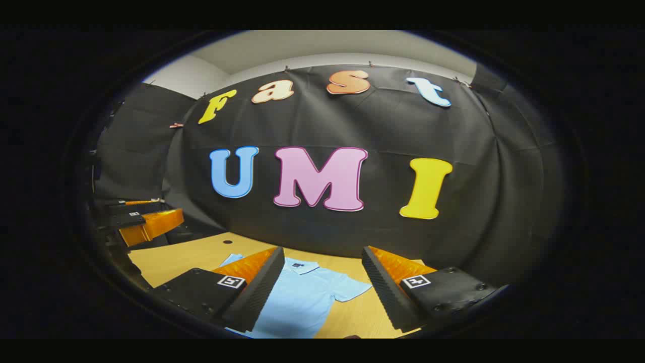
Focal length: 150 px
Give me the range from the camera to the point at (243,173).
a: 2253 millimetres
b: 1094 millimetres
c: 531 millimetres

c

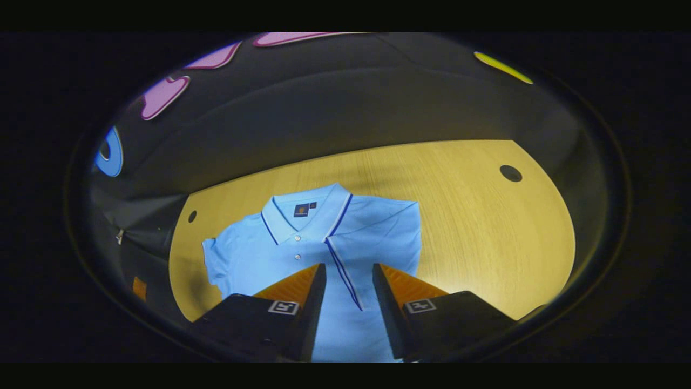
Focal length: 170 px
Give me the range from the camera to the point at (450,232).
a: 401 millimetres
b: 225 millimetres

b

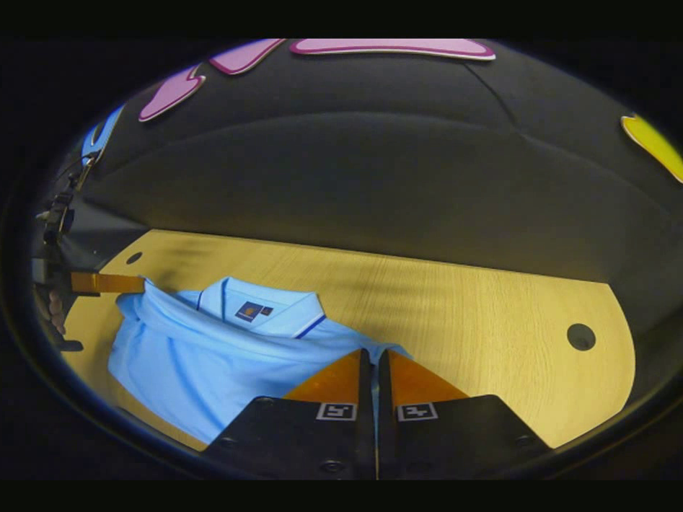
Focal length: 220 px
Give me the range from the camera to the point at (294,252).
a: 86 millimetres
b: 180 millimetres
c: 780 millimetres
d: 374 millimetres

d

